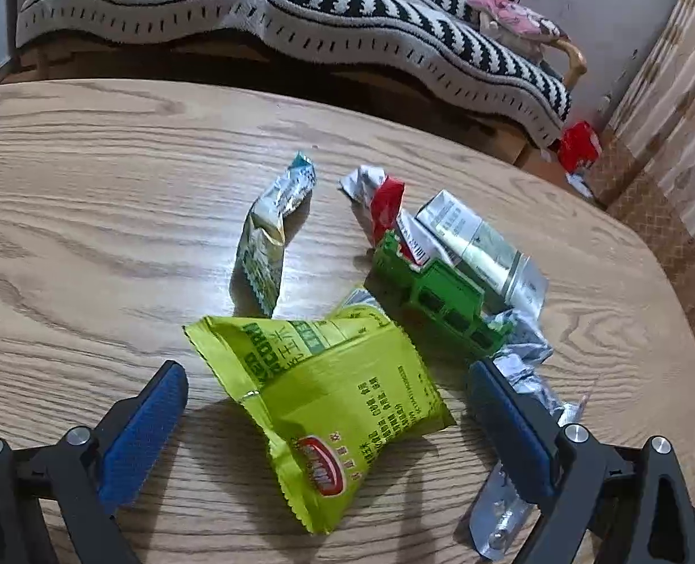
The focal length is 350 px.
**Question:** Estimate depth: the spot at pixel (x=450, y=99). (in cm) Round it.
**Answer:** 82 cm

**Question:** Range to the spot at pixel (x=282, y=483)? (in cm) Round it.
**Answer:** 9 cm

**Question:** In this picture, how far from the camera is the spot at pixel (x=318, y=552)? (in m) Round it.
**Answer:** 0.10 m

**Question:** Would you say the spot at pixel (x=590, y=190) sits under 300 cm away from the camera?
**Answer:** Yes

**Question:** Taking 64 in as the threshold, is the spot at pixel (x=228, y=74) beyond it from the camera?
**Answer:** No

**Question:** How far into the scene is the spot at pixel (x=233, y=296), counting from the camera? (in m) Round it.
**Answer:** 0.15 m

